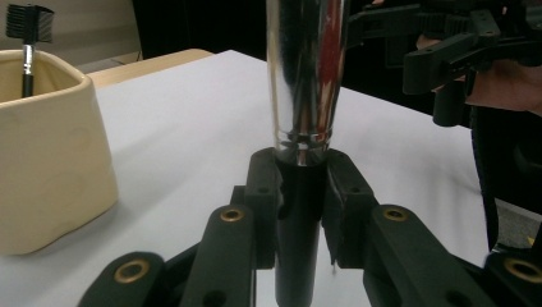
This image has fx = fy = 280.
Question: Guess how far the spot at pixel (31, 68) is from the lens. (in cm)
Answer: Approximately 19 cm

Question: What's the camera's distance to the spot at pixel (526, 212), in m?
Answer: Approximately 1.39 m

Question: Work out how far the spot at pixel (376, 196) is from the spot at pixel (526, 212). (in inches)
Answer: Approximately 64 in

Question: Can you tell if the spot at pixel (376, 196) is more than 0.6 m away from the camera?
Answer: No

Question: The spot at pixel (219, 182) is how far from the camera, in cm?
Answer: Approximately 27 cm

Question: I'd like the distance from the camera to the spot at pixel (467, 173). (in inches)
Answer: Approximately 14 in

